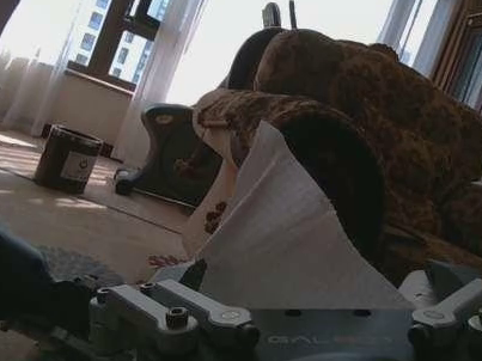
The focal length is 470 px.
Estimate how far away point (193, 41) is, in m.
3.164
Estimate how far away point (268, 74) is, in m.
1.477
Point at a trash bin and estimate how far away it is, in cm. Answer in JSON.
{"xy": [72, 152], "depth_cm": 198.5}
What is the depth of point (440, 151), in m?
1.670
